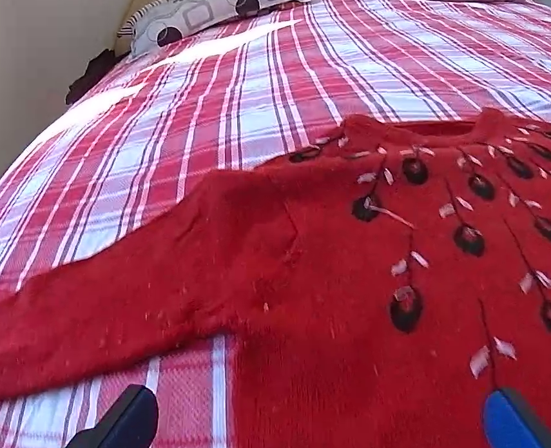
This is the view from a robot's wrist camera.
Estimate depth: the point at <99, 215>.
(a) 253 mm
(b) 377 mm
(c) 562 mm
b
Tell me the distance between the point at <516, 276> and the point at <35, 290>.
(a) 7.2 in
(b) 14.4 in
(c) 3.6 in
b
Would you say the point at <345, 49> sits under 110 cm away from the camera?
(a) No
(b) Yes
b
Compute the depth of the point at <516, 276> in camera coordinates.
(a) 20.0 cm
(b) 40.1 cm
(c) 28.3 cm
a
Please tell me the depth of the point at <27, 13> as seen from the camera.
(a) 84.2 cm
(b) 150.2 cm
b
